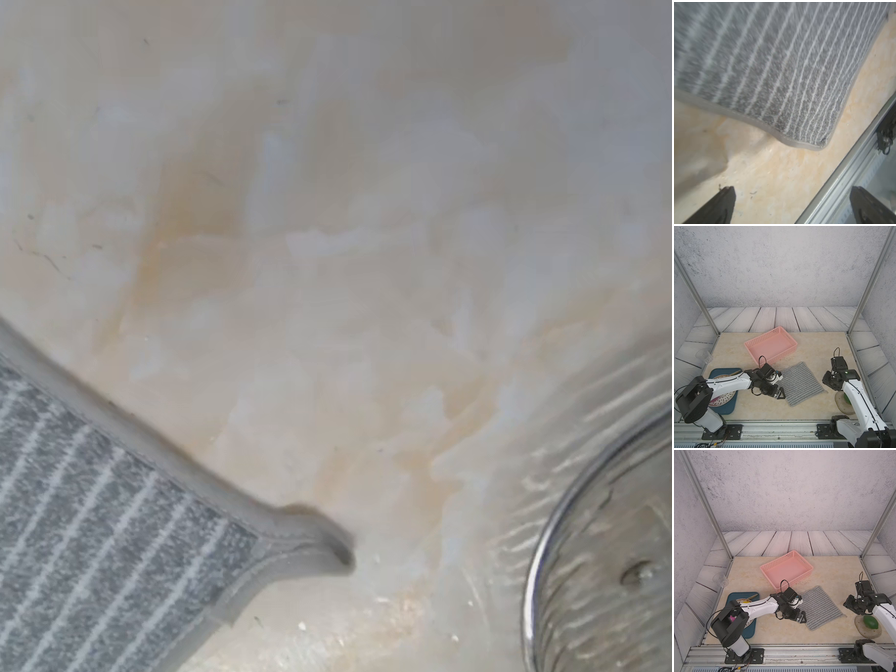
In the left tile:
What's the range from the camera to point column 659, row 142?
About 7.3 inches from the camera.
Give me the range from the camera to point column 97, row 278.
The depth is 7.3 inches.
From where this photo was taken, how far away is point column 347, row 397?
It's 7.5 inches away.
